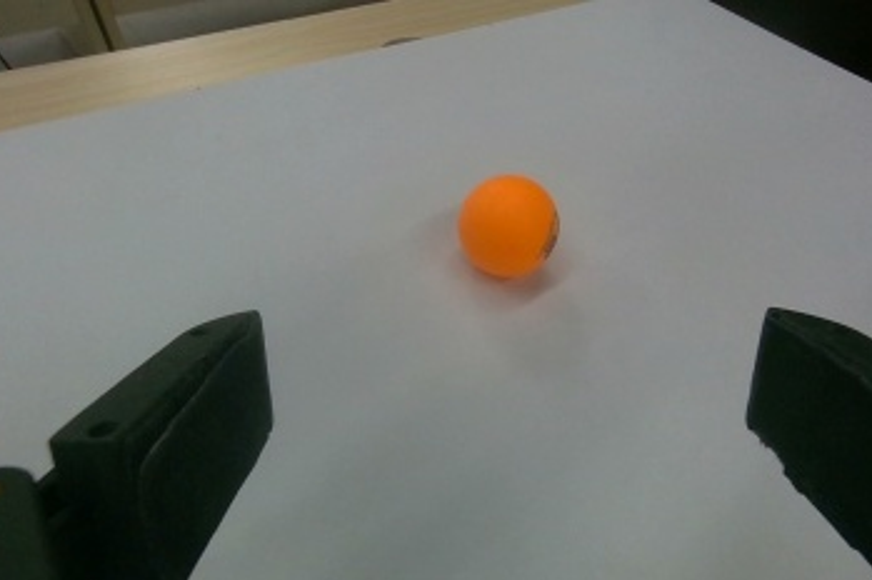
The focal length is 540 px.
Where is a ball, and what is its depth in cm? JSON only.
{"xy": [505, 226], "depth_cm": 20.1}
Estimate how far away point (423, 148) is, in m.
0.276
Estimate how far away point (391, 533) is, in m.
0.157
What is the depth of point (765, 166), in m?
0.298
